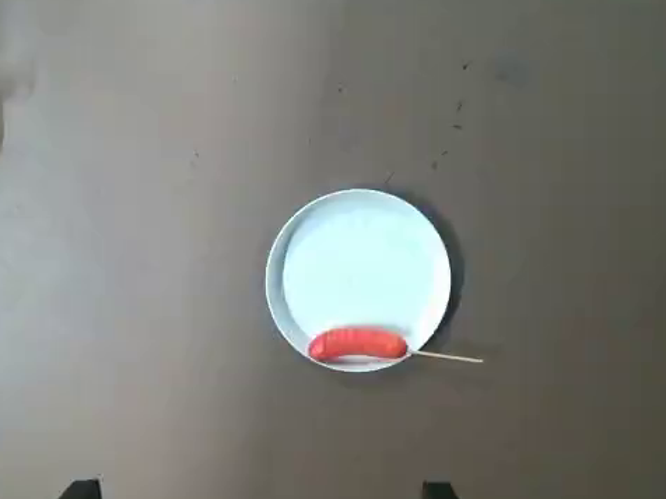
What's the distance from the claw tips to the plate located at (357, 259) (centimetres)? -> 41.1
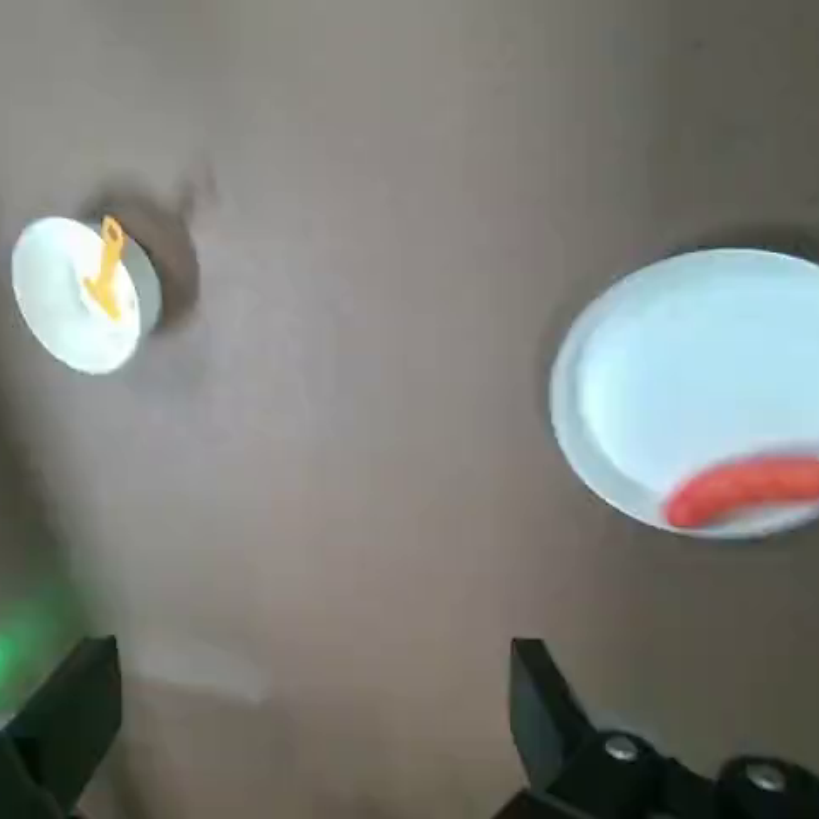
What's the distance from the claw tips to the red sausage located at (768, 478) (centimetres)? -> 34.2
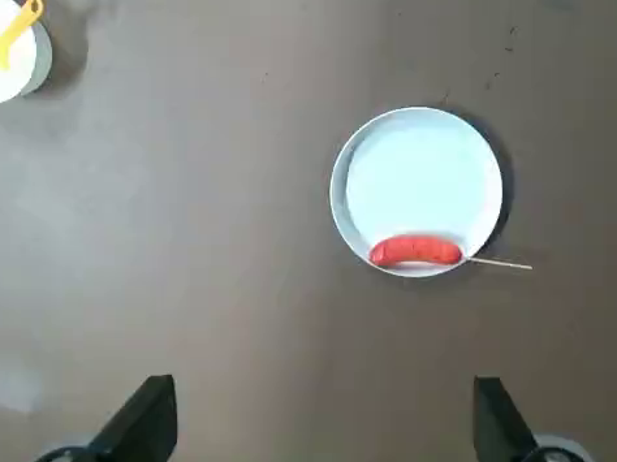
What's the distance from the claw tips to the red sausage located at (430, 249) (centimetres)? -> 39.2
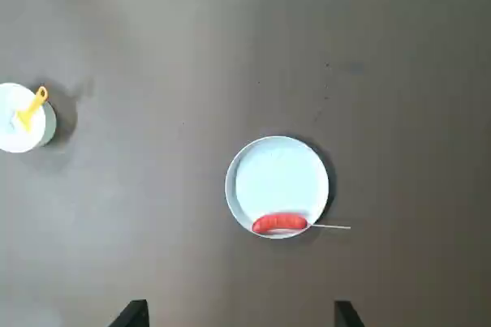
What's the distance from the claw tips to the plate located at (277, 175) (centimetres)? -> 42.6
